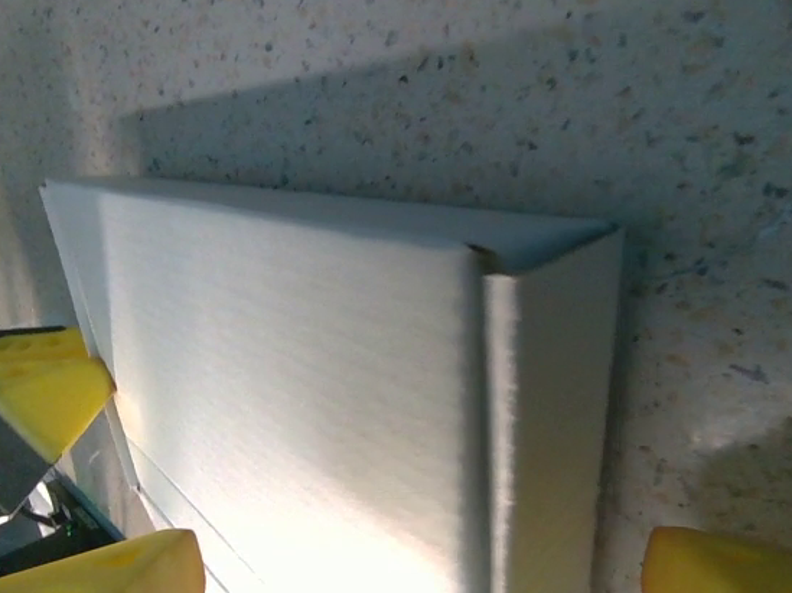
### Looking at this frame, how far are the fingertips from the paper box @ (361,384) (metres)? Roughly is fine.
0.03 m

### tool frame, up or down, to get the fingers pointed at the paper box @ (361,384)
up

